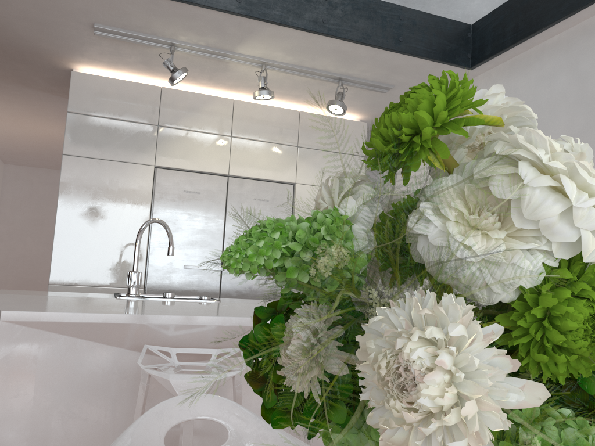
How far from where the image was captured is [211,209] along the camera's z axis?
3.99m

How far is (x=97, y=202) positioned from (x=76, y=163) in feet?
1.02

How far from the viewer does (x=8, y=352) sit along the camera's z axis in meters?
1.76

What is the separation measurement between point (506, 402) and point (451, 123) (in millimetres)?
156

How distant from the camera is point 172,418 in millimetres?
1312

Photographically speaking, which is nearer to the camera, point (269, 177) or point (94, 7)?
point (94, 7)

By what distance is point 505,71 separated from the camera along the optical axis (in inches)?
131

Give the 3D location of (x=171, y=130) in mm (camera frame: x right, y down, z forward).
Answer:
(-958, -706, 3925)

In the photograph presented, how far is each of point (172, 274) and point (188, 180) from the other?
2.38 feet

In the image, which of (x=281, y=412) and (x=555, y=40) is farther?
(x=555, y=40)

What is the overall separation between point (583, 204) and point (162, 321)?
184 cm

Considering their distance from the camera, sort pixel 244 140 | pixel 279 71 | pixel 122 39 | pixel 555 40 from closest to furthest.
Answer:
1. pixel 555 40
2. pixel 122 39
3. pixel 279 71
4. pixel 244 140

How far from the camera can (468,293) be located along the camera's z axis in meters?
0.26

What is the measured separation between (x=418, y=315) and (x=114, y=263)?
12.2ft

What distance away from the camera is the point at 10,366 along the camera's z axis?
1761 millimetres

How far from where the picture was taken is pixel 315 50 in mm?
3323

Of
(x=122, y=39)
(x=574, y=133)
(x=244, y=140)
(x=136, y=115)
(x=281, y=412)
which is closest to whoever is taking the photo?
(x=281, y=412)

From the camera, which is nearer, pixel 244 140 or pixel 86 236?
pixel 86 236

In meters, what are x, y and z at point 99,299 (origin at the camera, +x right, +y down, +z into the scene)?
(-0.87, 0.34, 2.25)

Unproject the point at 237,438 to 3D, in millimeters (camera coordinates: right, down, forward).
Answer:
(-159, 569, 1362)

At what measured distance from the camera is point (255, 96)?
345 centimetres

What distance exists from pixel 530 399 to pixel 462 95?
0.18 metres

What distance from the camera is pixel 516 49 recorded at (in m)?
3.16
